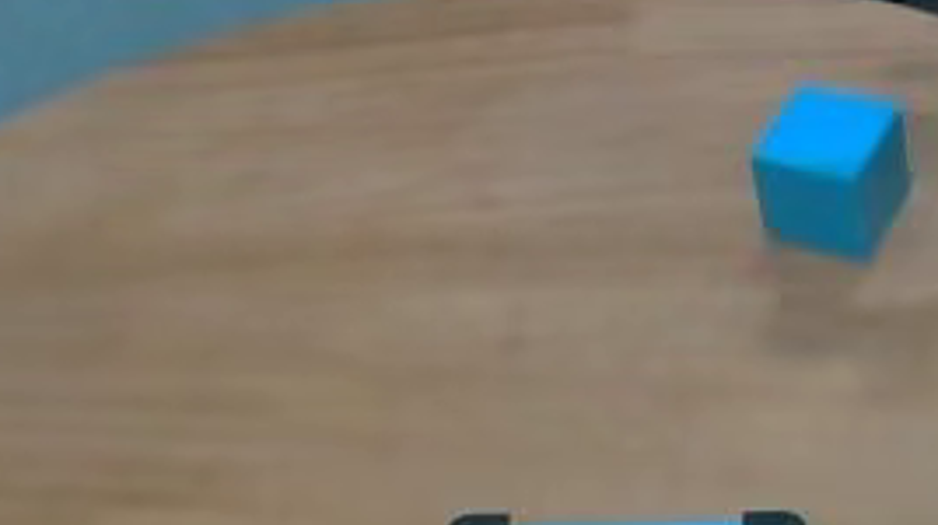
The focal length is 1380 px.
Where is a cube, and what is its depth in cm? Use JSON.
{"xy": [831, 173], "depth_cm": 34.3}
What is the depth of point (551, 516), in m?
0.324
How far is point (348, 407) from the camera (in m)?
0.367
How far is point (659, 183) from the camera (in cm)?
40.1
